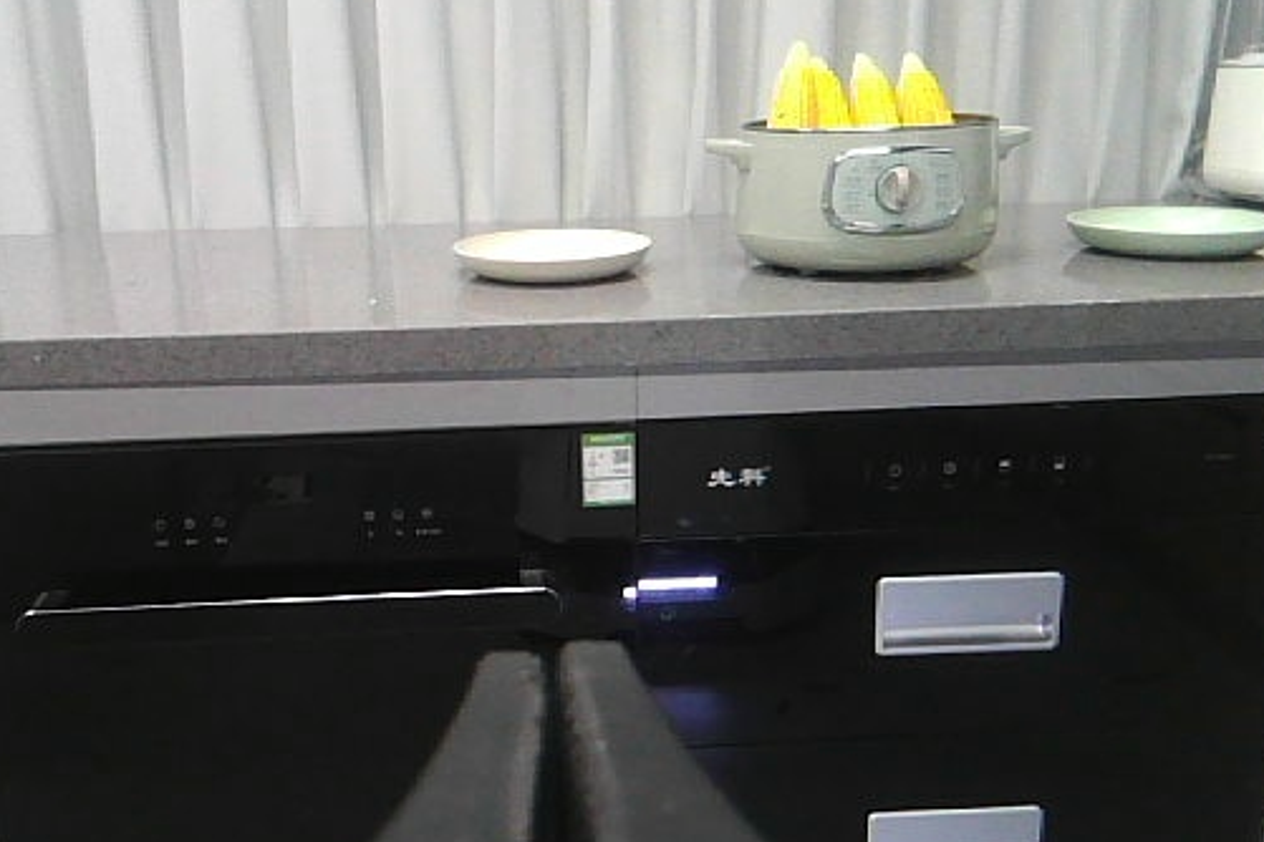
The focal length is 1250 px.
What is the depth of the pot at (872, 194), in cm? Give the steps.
Real span ≈ 23.3 cm
Edge pixels: (737, 199), (996, 190)
Span in pixels = √((996 − 737)² + (199 − 190)²) = 259 px
Depth = focal length × real span / span in pixels = 1250 × 23.3 / 259 = 112.5 cm
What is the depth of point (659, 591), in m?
1.07
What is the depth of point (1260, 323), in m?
1.02
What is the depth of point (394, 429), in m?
1.01
